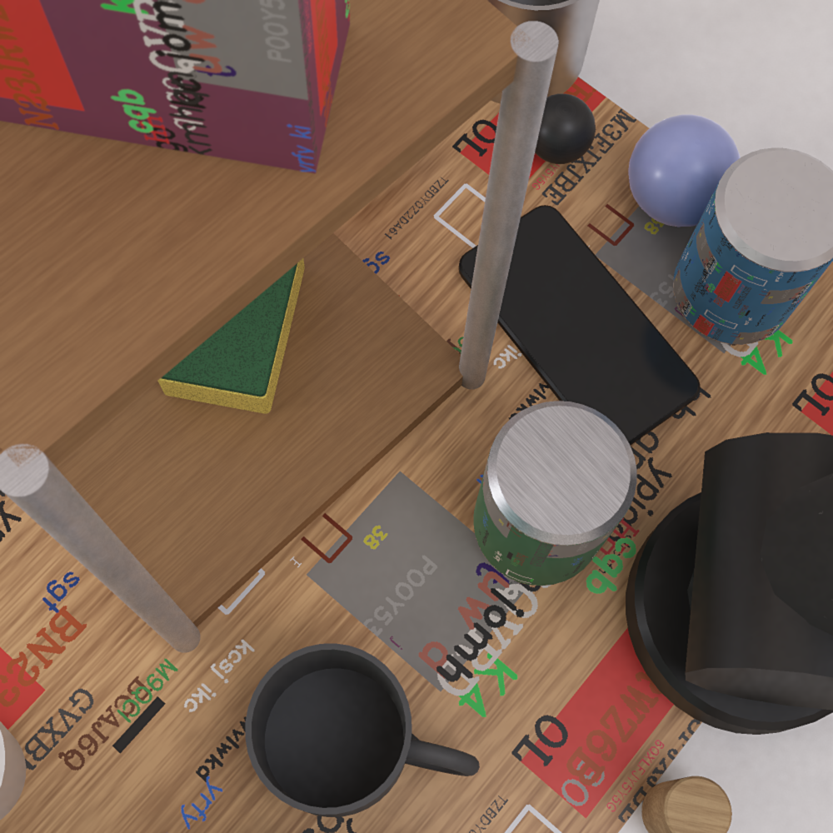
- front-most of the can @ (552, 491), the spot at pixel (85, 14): the spot at pixel (85, 14)
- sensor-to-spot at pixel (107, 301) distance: 39 centimeters
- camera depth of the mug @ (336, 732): 67 centimeters
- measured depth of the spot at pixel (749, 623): 55 centimeters
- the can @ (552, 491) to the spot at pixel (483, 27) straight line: 25 centimeters
